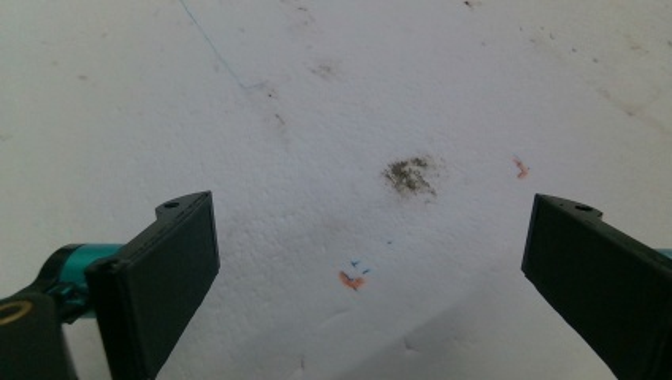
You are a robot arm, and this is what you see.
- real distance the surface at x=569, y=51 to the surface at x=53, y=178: 28.5 cm
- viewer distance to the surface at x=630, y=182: 16.6 cm
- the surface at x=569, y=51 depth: 21.8 cm
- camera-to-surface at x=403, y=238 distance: 13.5 cm
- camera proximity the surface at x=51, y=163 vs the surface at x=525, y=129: the surface at x=51, y=163
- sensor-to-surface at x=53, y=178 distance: 13.0 cm
